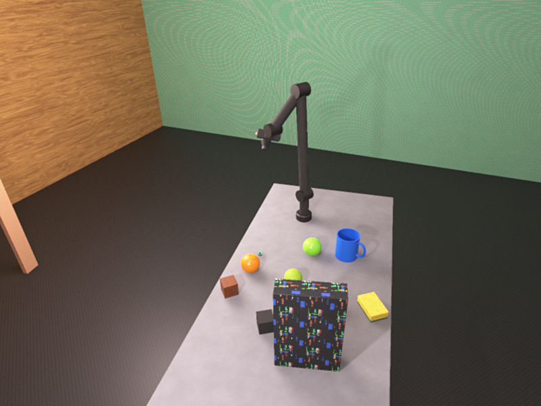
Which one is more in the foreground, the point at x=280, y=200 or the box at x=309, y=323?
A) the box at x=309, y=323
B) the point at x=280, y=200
A) the box at x=309, y=323
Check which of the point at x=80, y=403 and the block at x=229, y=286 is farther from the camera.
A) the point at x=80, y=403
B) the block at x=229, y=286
A) the point at x=80, y=403
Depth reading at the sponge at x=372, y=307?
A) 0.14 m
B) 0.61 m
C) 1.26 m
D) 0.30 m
C) 1.26 m
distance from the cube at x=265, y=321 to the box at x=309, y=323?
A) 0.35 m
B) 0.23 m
B) 0.23 m
